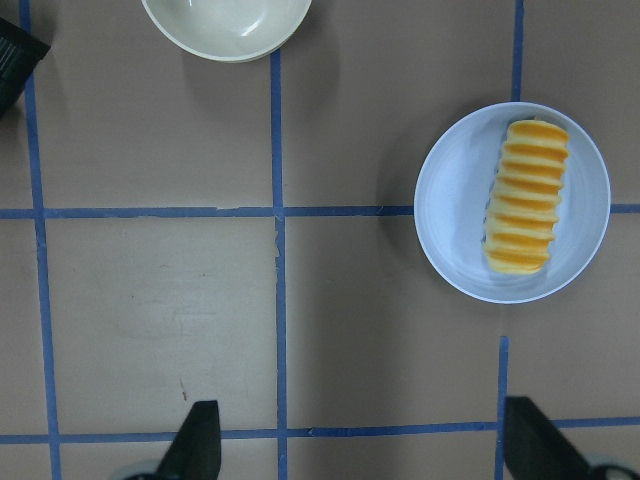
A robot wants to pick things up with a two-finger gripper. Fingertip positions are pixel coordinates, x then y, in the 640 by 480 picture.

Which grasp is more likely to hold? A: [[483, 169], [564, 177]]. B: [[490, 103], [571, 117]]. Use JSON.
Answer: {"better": "A", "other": "slips"}

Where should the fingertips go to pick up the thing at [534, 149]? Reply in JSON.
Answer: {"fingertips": [[481, 190], [558, 210]]}

